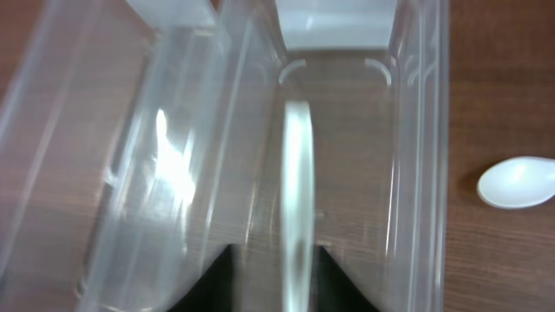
Determine whether the small white spoon at pixel x=517, y=182 is positioned to the right of the gripper in the frame. (yes/no) -> Yes
Determine if the end effector, advanced 18 cm along its pointing direction, would still be short of the small white spoon at pixel x=517, y=182. (yes/no) -> No
